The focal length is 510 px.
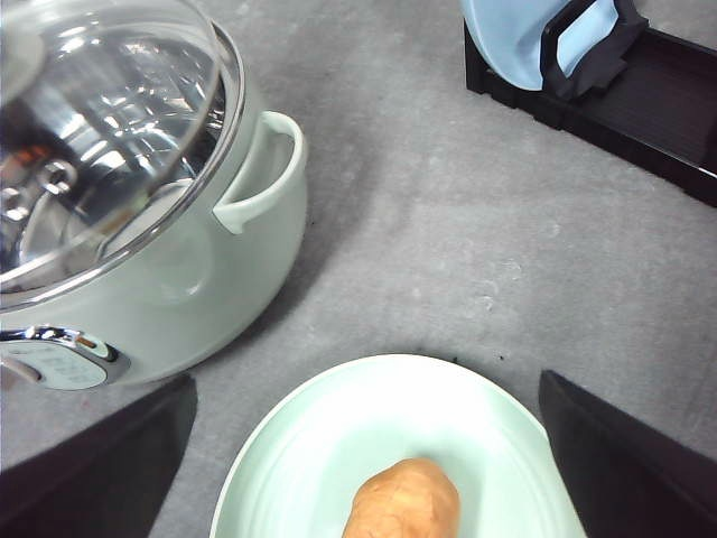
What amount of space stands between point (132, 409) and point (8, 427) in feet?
1.134

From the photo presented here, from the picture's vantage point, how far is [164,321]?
287 mm

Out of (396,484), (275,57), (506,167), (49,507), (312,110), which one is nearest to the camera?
(49,507)

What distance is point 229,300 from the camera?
1.018ft

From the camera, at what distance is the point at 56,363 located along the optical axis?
279 millimetres

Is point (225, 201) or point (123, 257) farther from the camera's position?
point (225, 201)

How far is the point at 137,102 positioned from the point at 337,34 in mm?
218

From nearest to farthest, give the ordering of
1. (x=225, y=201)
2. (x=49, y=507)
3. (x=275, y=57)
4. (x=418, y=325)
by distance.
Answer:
1. (x=49, y=507)
2. (x=225, y=201)
3. (x=418, y=325)
4. (x=275, y=57)

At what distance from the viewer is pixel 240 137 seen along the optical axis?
27.9 centimetres

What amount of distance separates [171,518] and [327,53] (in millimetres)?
420

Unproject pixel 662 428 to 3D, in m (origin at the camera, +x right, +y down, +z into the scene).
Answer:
(0.164, 0.090, 0.284)

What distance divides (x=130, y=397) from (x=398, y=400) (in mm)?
191

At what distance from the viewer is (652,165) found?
1.177 feet

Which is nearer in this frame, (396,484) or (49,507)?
(49,507)

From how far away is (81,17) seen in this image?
13.88 inches

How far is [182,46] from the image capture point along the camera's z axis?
1.150ft

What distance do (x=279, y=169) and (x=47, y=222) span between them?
0.706ft

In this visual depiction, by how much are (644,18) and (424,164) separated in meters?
0.208

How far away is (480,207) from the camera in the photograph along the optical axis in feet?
1.242

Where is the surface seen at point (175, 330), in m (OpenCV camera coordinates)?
(-0.113, 0.036, 0.297)

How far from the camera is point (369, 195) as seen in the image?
405 mm

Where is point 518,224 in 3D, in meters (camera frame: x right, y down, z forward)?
(0.108, -0.031, 0.365)

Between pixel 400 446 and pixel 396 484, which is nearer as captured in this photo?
pixel 396 484
